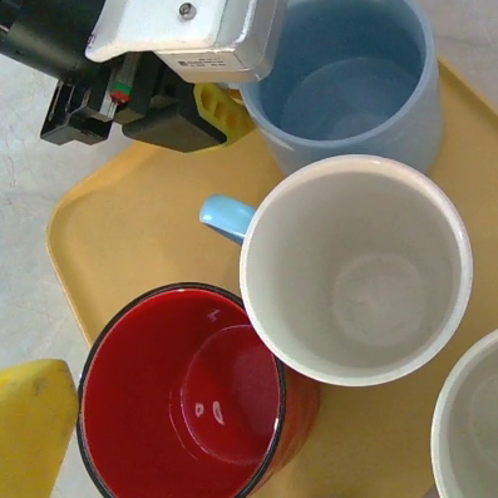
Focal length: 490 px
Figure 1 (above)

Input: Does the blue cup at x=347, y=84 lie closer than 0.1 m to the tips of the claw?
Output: No
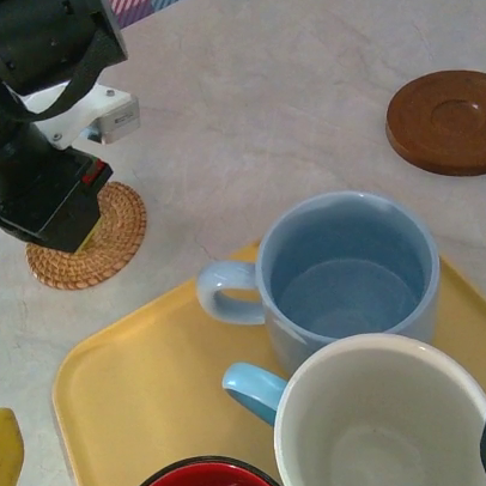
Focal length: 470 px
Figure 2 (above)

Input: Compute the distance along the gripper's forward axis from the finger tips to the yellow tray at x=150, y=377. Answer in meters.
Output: 0.178
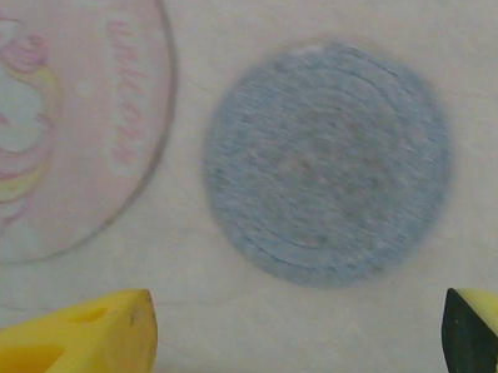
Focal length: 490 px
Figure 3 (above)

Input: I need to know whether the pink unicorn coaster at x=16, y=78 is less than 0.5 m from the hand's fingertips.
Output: Yes
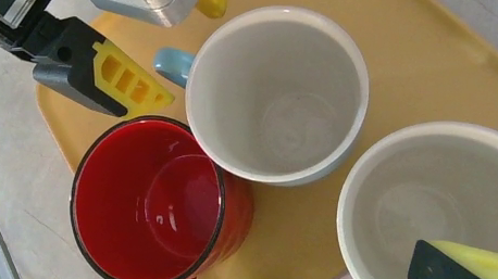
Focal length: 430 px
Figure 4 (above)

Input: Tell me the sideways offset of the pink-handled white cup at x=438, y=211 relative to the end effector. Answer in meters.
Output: 0.138 right
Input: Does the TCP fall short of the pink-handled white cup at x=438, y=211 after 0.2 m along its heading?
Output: No
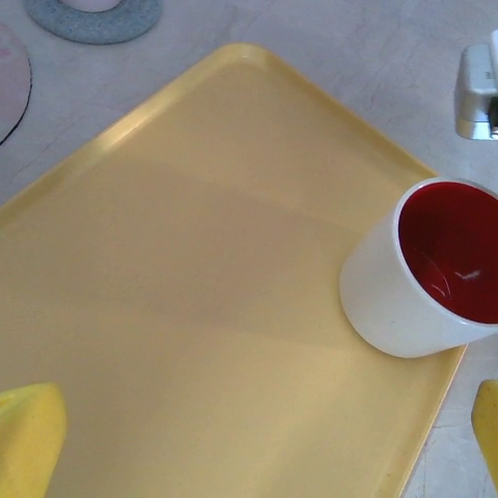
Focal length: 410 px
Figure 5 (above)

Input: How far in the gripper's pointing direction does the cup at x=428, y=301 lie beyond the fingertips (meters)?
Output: 0.088
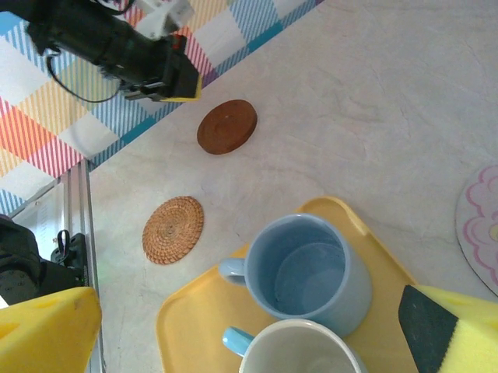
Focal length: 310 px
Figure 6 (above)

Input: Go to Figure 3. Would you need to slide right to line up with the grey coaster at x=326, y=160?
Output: Yes
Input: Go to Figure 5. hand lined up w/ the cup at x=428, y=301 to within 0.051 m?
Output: No
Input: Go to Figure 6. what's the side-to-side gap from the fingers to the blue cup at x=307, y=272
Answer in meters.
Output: 0.064 right
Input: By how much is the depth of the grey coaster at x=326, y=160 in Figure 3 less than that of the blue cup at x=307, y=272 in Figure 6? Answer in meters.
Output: 0.113
